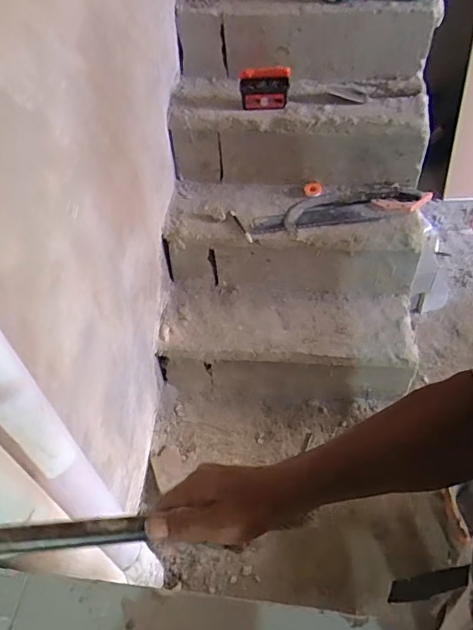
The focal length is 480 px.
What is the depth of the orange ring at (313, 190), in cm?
149.6
